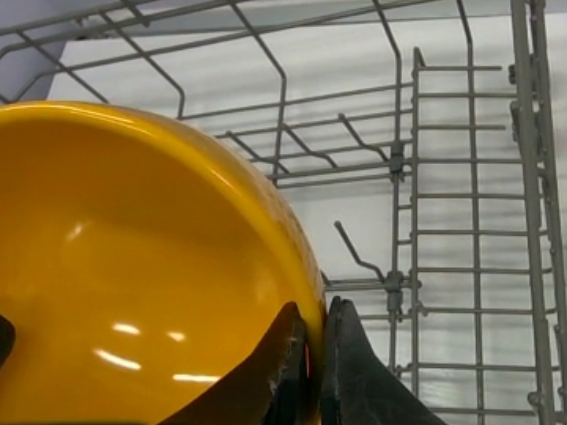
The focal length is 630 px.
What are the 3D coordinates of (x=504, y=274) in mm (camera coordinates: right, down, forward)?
(160, 45, 436)

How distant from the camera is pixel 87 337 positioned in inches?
7.38

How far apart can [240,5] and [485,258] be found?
0.374 m

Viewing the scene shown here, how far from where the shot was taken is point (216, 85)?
0.626m

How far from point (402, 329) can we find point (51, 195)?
0.330 metres

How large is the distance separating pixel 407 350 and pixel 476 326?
53 millimetres

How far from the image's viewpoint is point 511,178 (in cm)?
46.3

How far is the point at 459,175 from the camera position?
1.576 ft

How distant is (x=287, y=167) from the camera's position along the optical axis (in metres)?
0.549

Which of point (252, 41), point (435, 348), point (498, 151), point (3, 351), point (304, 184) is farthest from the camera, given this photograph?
point (252, 41)

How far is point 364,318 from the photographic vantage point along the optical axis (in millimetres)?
467

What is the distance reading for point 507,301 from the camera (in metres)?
0.428

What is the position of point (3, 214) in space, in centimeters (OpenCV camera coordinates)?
(-7.2, 0.1, 16.9)

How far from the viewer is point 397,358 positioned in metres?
0.446

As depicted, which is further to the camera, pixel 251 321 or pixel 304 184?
pixel 304 184

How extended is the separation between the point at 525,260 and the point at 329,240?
0.154m

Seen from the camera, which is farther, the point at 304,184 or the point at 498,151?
the point at 304,184

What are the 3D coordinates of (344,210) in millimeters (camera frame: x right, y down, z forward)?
(51, -2, 511)

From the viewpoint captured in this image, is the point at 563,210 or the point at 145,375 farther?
the point at 563,210

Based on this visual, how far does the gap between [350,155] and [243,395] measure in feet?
1.480

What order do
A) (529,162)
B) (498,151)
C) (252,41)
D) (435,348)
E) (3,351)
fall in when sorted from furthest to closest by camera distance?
(252,41) → (498,151) → (435,348) → (529,162) → (3,351)

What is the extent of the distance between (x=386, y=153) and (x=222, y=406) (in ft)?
1.481

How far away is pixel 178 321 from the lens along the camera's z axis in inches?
7.31
